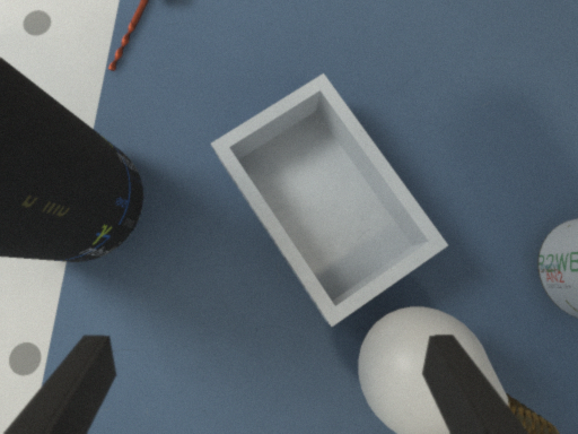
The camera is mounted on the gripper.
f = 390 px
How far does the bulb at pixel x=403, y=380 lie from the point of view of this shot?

14.8 centimetres from the camera.

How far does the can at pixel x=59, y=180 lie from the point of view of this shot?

13.0 centimetres from the camera.

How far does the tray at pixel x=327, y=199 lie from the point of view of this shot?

20.8 centimetres from the camera.

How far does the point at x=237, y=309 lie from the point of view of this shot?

20.1 centimetres from the camera.

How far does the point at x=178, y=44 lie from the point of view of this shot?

22.4 centimetres from the camera.

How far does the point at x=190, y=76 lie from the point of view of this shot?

22.1 centimetres from the camera.

